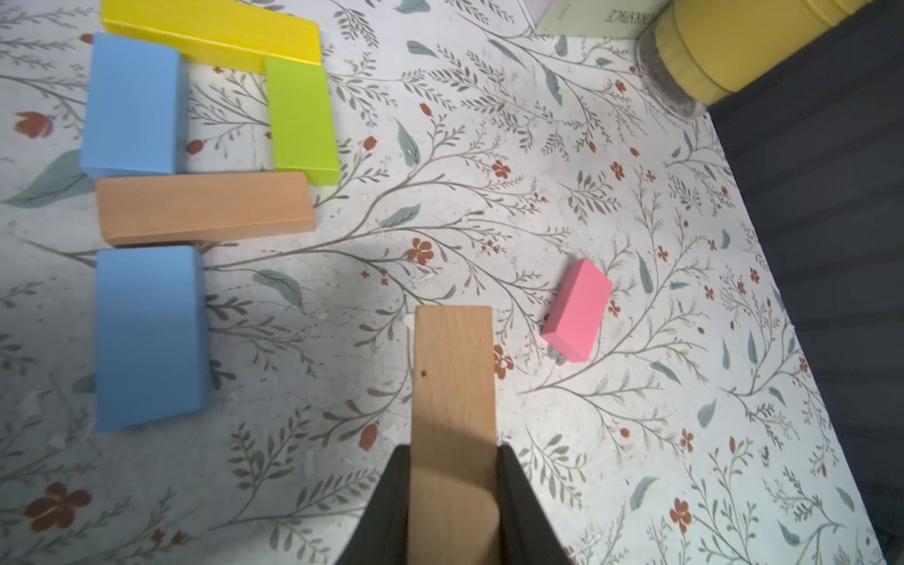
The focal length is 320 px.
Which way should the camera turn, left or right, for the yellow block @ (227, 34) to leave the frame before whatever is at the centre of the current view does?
right
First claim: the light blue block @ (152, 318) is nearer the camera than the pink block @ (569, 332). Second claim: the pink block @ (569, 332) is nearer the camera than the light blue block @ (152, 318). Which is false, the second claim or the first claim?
the second claim
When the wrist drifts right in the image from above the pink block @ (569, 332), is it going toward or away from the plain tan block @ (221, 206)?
away from
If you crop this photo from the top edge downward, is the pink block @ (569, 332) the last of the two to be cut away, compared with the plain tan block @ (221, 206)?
yes
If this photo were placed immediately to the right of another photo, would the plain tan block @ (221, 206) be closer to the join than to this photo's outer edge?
yes
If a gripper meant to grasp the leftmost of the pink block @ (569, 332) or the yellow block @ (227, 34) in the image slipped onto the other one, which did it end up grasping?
the pink block
